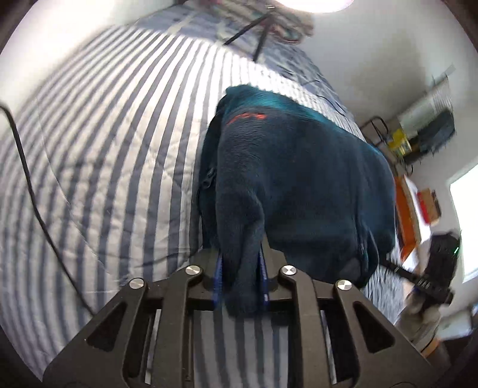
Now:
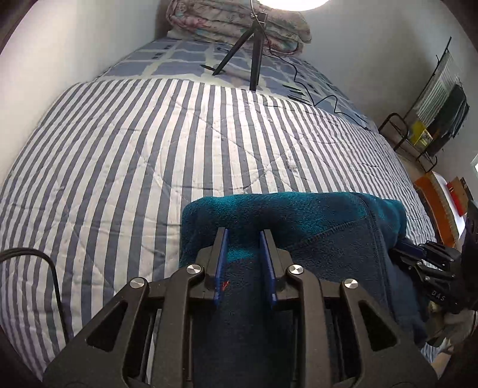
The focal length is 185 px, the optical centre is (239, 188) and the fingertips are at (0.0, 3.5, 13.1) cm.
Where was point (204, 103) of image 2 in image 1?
[217, 61]
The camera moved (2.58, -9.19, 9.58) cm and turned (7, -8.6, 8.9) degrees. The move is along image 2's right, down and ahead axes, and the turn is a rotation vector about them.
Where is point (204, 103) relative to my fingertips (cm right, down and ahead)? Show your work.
Same point in image 1: (217, 61)
Lens distortion: too large to triangulate
Estimated depth: about 29.3 cm
Right of the camera: about -6.1 cm
Down from the camera: about -14.9 cm
Offset = (right, down, depth) - fingertips = (-6.1, -14.9, 29.3) - (0.0, 3.5, 13.1) = (-6.1, -18.4, 16.2) cm
Is that point where the fingertips would close? no
